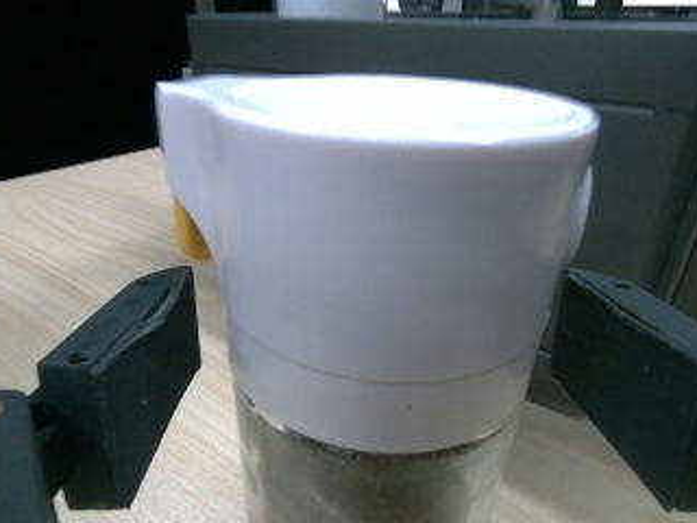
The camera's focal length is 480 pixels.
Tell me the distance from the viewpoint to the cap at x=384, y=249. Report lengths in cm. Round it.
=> about 6 cm
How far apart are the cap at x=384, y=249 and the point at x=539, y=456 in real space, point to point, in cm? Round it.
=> about 15 cm
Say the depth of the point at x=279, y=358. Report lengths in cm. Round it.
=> about 6 cm
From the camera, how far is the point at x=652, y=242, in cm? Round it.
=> about 15 cm
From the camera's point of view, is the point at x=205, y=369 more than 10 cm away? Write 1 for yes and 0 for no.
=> 1
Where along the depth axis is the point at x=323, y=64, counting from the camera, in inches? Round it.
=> about 7 in
